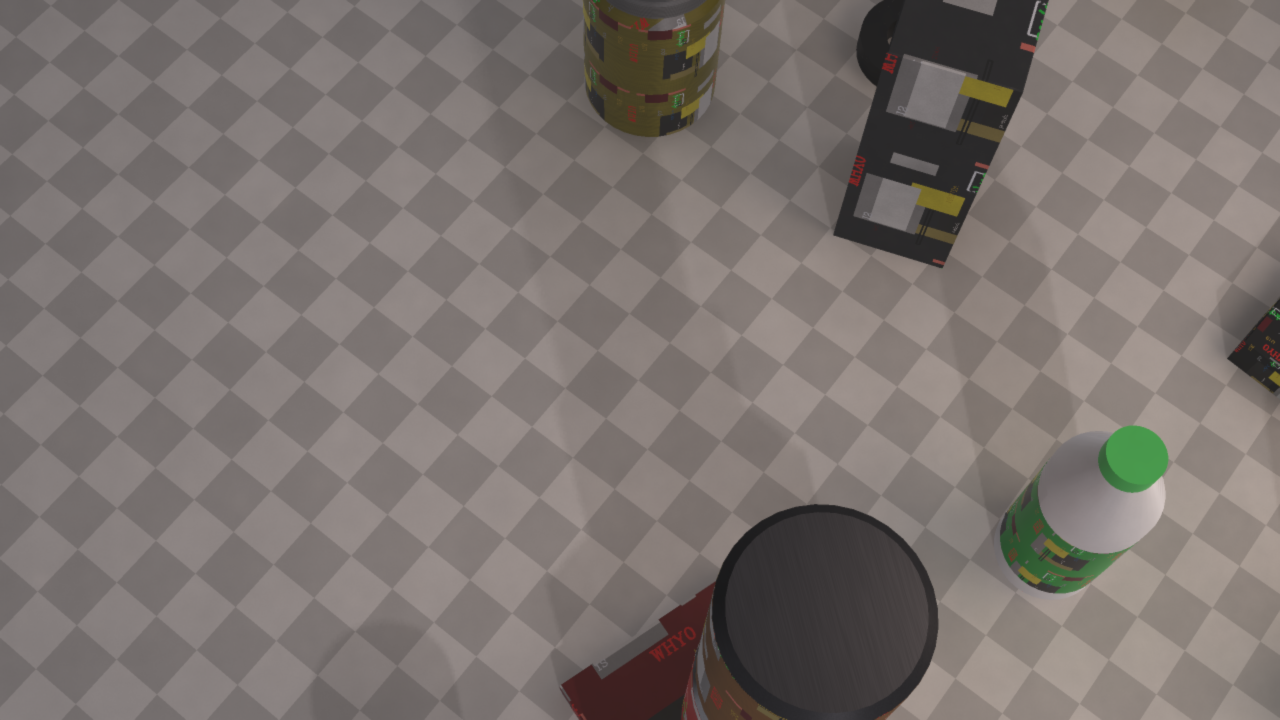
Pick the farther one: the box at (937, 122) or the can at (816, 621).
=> box
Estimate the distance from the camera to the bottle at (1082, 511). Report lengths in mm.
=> 778
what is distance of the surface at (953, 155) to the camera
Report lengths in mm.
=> 853
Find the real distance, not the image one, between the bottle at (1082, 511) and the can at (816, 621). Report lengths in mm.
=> 320
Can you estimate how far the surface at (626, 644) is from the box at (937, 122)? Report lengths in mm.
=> 330
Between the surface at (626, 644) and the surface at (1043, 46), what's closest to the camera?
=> surface at (626, 644)
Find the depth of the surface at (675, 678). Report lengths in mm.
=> 855
